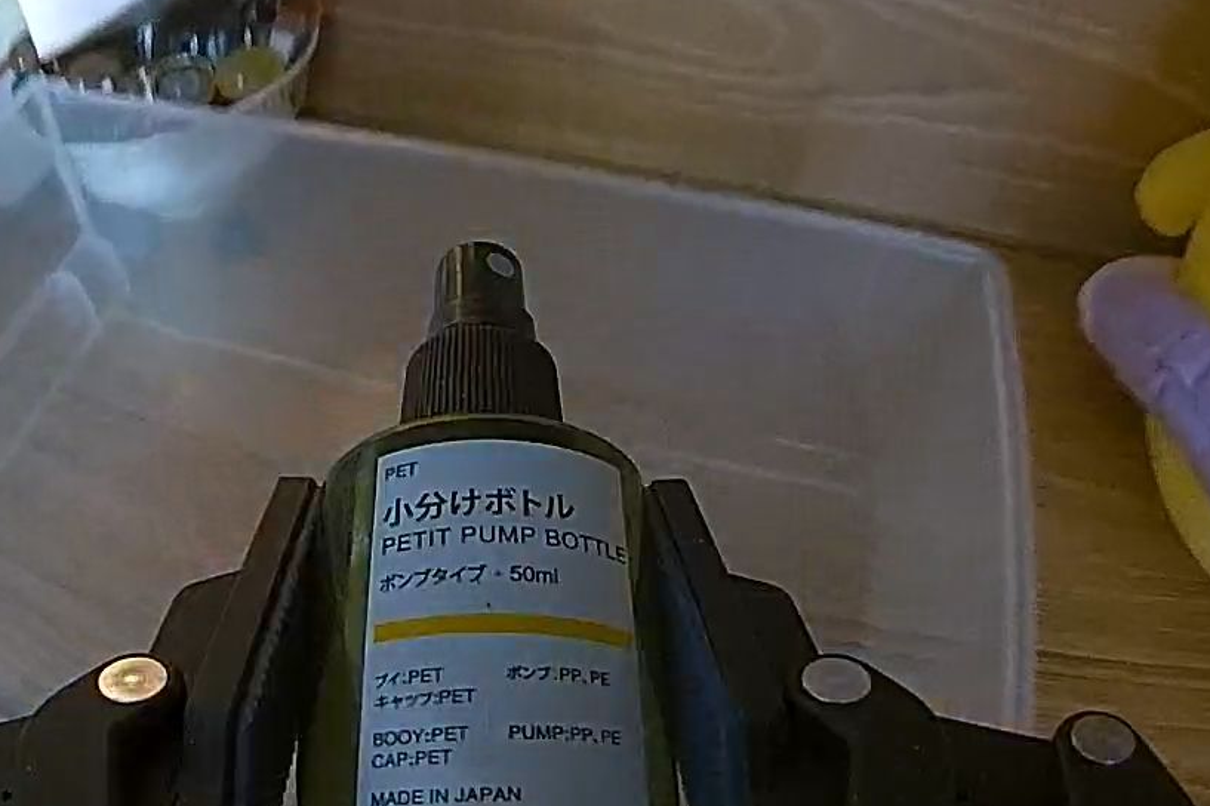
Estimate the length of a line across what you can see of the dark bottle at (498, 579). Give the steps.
Actual span ~ 3.3 cm
Endpoints: (328, 571), (641, 587)
Span in the image = sqrt((641 - 328)**2 + (587 - 571)**2) = 313 px
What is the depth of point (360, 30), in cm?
32.2
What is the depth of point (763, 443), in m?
0.23
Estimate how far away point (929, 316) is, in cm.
18.7
